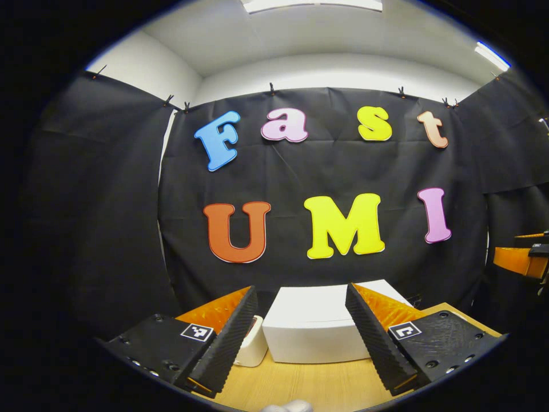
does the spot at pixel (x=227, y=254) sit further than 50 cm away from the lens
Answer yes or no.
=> Yes.
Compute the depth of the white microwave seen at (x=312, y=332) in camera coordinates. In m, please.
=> ~0.318 m.
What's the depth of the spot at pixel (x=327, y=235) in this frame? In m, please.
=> ~0.702 m.
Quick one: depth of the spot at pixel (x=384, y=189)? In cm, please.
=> ~68.1 cm.
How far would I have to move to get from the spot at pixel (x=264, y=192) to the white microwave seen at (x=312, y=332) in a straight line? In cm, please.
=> ~59.7 cm.
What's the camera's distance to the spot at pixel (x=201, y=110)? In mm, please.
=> ~846 mm.
